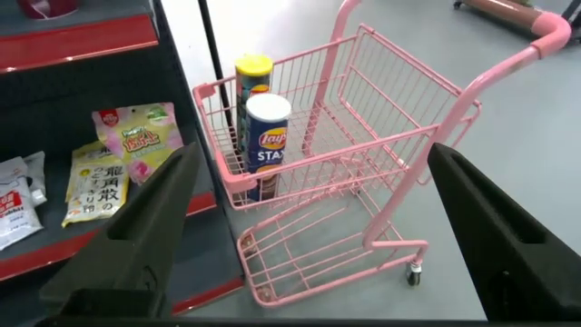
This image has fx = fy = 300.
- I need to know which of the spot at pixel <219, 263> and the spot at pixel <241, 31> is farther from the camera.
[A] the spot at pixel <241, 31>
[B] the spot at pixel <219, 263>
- A
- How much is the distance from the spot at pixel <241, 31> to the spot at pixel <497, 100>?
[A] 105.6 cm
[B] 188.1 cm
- B
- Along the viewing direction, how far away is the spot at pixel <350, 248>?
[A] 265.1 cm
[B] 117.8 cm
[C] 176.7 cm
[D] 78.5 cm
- B
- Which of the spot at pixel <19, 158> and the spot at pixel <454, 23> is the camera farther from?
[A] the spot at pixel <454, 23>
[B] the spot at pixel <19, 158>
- A
